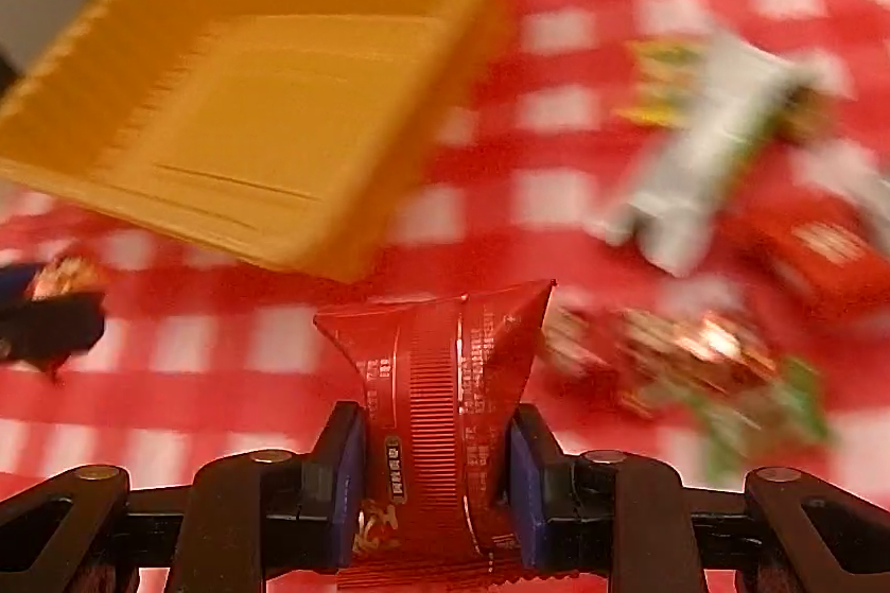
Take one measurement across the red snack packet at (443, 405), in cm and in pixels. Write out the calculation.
Actual size: about 4.9 cm
Edges: (432, 298), (461, 577)
Size in pixels = sqrt((461 - 432)^2 + (577 - 298)^2) = 281 px
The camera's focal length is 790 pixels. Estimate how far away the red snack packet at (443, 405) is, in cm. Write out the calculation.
Distance = focal length * actual size / size in pixels = 790 * 4.9 / 281 = 13.8 cm
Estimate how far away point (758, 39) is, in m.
0.319
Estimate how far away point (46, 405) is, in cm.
35.0
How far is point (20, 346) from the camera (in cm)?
19.6
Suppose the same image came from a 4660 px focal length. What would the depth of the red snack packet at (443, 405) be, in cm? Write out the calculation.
Distance = focal length * actual size / size in pixels = 4660 * 4.9 / 281 = 81.3 cm
